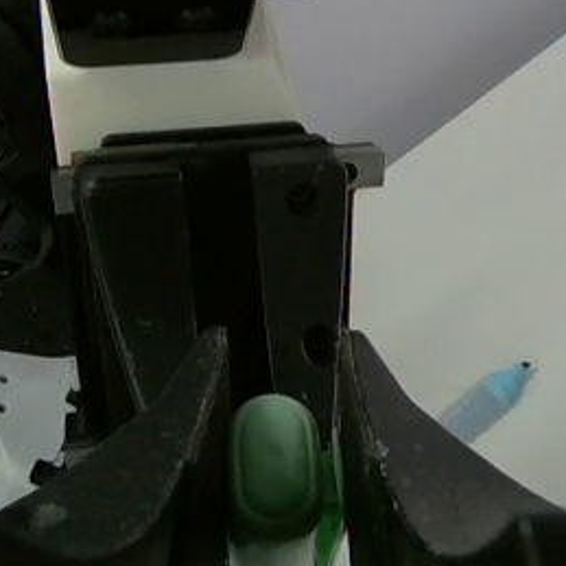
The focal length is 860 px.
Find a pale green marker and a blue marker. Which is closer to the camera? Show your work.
Pale green marker: pixel (274, 446), depth: about 12.2 cm
Blue marker: pixel (468, 418), depth: about 51.7 cm
Compare the depths: 12.2 < 51.7
Answer: pale green marker
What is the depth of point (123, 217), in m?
0.179
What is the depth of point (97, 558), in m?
0.055
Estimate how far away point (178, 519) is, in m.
0.086
